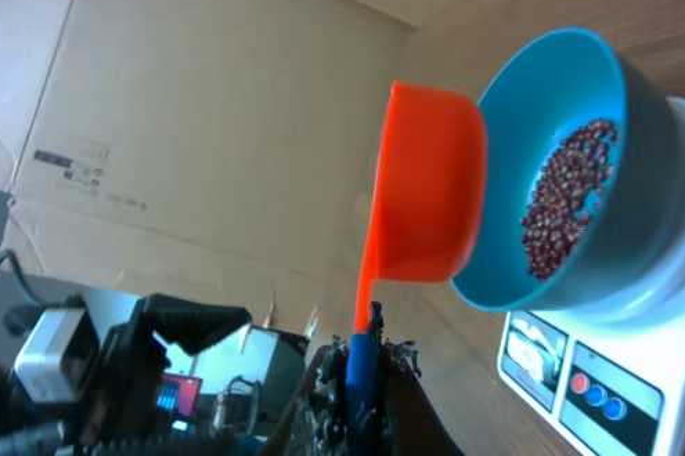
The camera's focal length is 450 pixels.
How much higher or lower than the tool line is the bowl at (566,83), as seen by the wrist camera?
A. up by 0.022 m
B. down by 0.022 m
A
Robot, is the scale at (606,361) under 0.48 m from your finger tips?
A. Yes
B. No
A
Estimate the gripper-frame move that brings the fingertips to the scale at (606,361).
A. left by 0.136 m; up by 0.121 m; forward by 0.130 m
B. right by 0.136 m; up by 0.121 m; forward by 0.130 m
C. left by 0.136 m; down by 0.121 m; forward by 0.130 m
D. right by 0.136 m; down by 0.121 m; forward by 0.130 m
D
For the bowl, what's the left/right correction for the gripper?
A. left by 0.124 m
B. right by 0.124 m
B
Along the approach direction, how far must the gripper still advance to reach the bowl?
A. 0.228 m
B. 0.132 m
A
